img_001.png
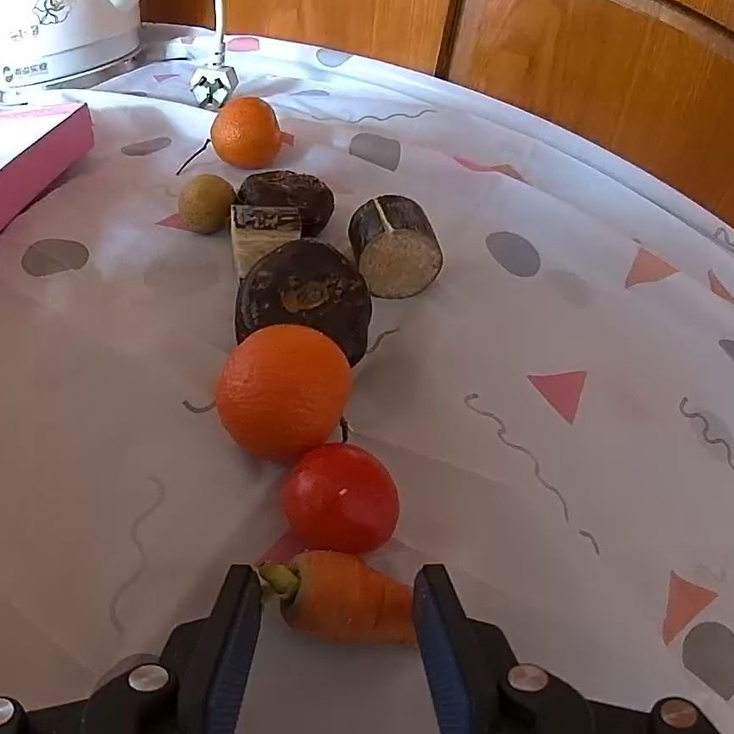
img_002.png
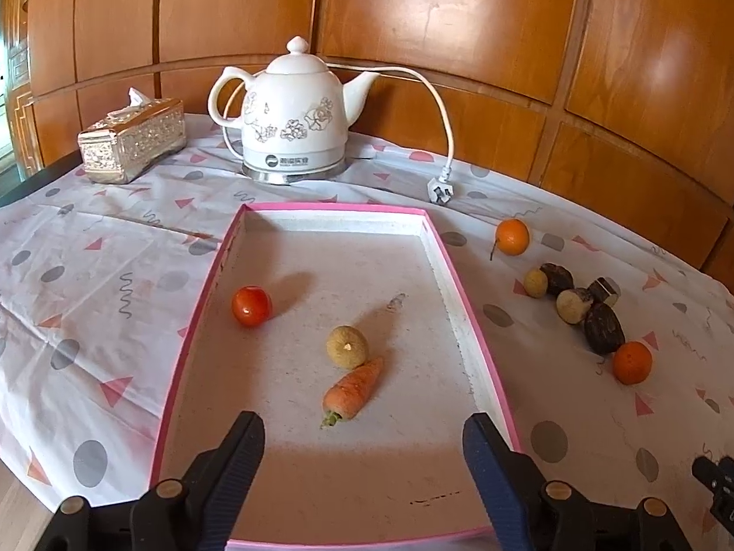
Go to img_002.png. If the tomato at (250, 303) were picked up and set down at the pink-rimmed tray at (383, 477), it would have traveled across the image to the right.
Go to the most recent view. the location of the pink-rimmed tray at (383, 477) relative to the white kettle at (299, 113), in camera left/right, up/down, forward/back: 8.8 cm right, 33.8 cm down and 19.7 cm back
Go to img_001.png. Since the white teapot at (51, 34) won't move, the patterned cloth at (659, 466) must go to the left in the image to meet it.
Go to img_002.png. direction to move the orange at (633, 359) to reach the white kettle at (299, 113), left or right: left
